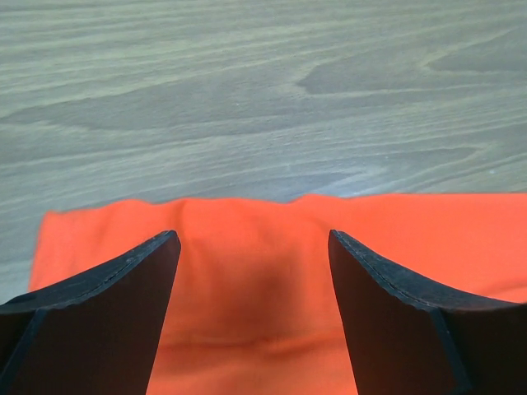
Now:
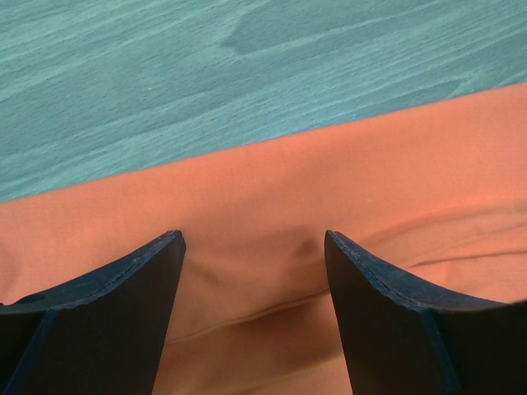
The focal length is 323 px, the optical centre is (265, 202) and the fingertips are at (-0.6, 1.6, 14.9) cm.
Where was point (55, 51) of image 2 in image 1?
[176, 64]
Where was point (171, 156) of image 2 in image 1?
[243, 157]
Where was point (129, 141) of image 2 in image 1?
[214, 139]
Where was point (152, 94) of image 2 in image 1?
[238, 108]
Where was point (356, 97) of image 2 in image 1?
[390, 144]
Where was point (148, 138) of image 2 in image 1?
[229, 140]
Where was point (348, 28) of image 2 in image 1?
[394, 91]
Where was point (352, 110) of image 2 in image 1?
[385, 153]
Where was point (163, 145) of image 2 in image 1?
[239, 147]
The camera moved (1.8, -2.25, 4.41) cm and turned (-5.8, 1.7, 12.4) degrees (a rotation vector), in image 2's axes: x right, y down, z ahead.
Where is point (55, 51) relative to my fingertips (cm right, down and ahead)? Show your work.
Same point in image 1: (176, 64)
Lens distortion: small
With the camera's turn undone = (176, 64) rotated by (5.8, -1.7, -12.4) degrees = (128, 47)
Disparity in x = 128 − 55 = 73 px
Pixels from centre = 128 − 265 = -137 px
Depth = (focal length × move right − pixels from centre × move ahead) / disparity = (323 × 1.8 − (-137) × 4.41) / 73 = (581.4 − (-604.17)) / 73 = 1185.57 / 73 = 16.2 cm
Right of the camera ≈ -10.7 cm
Down from the camera ≈ -7.7 cm
Offset = (right, down, depth) − fingertips = (-10.7, -7.7, 16.2) − (-0.6, 1.6, 14.9) = (-10.1, -9.3, 1.3) cm
Between the fingers? no
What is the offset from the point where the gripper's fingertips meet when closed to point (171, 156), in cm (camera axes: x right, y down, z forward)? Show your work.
Same point in image 1: (243, 157)
Lens distortion: small
With the camera's turn undone = (243, 157) rotated by (5.8, -1.7, -12.4) degrees = (220, 130)
Disparity in x = 220 − 171 = 49 px
Pixels from centre = 220 − 265 = -45 px
Depth = (focal length × move right − pixels from centre × move ahead) / disparity = (323 × 1.8 − (-45) × 4.41) / 49 = (581.4 − (-198.45)) / 49 = 779.85 / 49 = 15.9 cm
Right of the camera = (x − centre x) × depth / focal length = (171 − 265) × 15.9 / 323 = -4.6 cm
Down from the camera = (y − centre y) × depth / focal length = (156 − 202) × 15.9 / 323 = -2.3 cm
Offset = (right, down, depth) − fingertips = (-4.6, -2.3, 15.9) − (-0.6, 1.6, 14.9) = (-4.0, -3.9, 1.0) cm
Between the fingers? no
